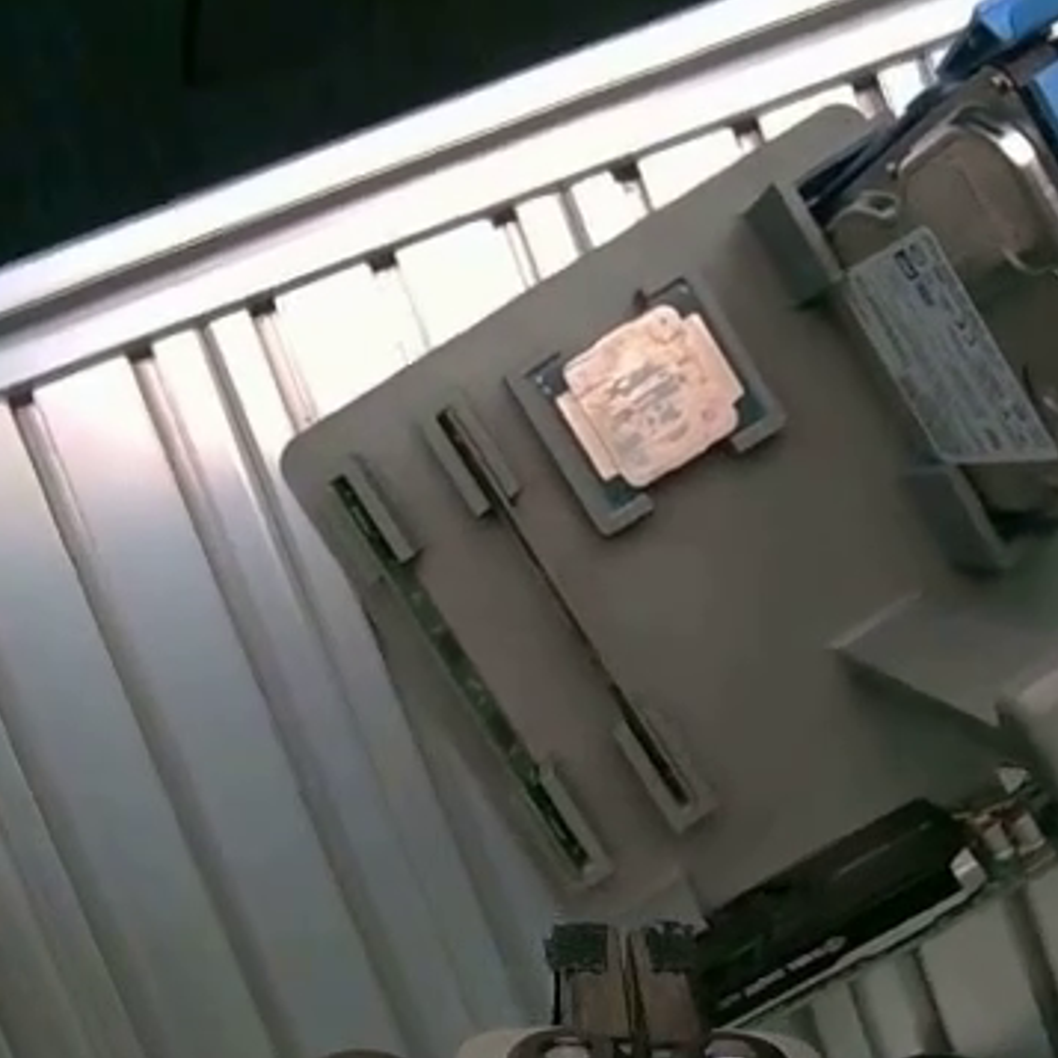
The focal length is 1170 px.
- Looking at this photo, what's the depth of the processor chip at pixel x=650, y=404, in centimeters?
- About 34.3 cm from the camera.
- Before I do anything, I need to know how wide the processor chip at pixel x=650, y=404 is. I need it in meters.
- About 0.050 m, judging by the image.
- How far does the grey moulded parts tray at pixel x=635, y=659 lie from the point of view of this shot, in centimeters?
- The depth is 36.1 cm.
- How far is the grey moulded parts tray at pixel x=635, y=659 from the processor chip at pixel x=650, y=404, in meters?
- It comes to 0.078 m.
